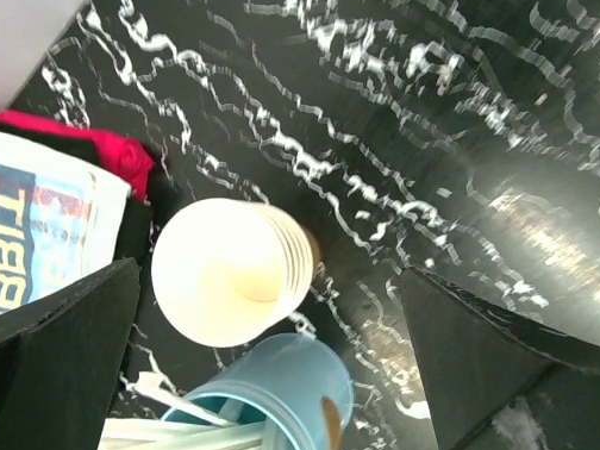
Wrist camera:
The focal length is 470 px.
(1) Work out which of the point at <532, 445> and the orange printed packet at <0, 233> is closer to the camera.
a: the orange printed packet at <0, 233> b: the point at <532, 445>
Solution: b
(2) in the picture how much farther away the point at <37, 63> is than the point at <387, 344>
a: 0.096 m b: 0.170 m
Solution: a
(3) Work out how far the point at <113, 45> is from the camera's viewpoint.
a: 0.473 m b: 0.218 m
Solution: a
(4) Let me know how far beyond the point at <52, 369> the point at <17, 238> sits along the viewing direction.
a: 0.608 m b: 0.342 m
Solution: b
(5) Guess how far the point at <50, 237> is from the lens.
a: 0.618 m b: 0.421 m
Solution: b
